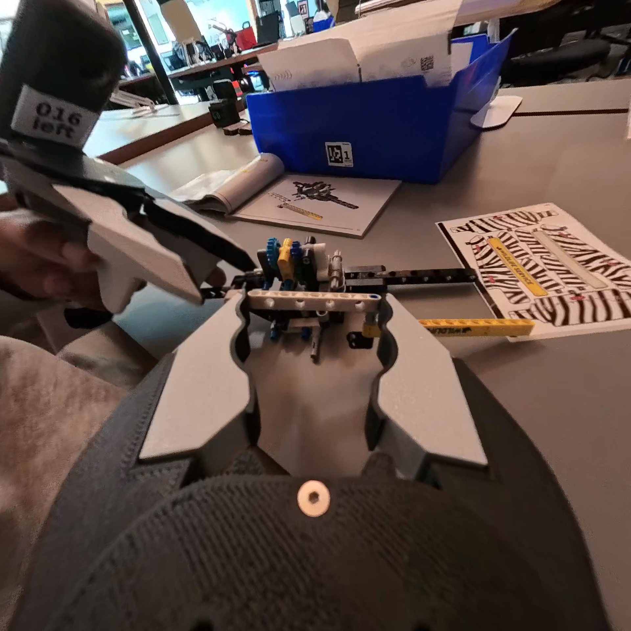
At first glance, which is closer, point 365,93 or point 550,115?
point 365,93

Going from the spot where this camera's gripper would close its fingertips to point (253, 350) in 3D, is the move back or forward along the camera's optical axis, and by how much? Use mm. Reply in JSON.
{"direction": "forward", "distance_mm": 44}

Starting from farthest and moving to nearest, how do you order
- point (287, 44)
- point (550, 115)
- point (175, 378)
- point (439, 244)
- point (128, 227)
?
point (550, 115) → point (287, 44) → point (439, 244) → point (128, 227) → point (175, 378)

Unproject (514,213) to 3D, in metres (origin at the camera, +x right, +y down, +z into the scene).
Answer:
(0.188, -0.097, 0.250)

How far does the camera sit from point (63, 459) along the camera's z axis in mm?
127

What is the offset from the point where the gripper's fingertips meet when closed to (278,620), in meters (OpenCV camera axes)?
(-0.005, 0.057, -0.115)

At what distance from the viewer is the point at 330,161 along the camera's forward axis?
372mm

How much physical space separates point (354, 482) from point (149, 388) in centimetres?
6.2

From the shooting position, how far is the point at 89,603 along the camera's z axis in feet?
0.126

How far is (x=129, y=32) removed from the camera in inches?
144.24

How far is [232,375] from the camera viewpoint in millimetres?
81

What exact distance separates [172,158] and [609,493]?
0.811 meters

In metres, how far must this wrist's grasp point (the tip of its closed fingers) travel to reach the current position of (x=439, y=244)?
0.150

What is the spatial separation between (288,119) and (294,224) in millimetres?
169

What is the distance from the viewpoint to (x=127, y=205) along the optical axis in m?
0.193

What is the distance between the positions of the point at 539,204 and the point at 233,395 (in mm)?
322

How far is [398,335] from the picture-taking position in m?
0.099

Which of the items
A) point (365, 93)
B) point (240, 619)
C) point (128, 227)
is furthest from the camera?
point (365, 93)

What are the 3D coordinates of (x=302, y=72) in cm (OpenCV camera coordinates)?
(-1.5, -28.2, 30.8)

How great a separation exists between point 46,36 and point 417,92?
0.275m

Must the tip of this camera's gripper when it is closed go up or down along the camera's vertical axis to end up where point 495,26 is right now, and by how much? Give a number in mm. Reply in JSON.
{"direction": "up", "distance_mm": 361}

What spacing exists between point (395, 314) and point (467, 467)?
6.3 centimetres

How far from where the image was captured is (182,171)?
0.531 m

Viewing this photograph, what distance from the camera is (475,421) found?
68 mm

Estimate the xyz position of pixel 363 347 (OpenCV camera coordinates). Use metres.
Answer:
(0.029, 0.019, 0.159)

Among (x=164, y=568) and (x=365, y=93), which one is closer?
(x=164, y=568)

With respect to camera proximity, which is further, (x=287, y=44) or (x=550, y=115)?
(x=550, y=115)
